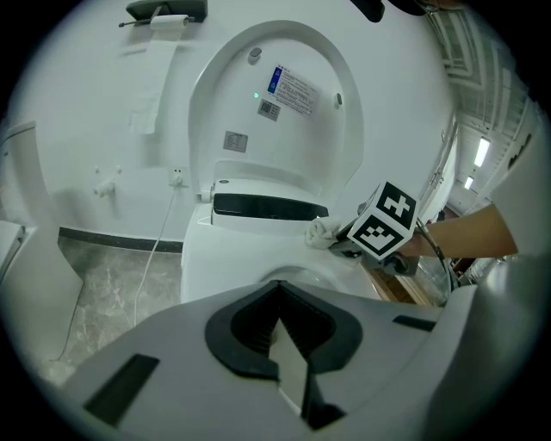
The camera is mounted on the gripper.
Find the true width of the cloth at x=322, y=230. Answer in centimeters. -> 7.5 centimeters or so.
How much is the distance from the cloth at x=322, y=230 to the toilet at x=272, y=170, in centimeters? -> My estimate is 18.9 centimeters.
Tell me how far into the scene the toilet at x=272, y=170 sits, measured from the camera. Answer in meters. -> That's 0.314 meters.
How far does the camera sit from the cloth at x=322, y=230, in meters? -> It's about 0.289 meters away.
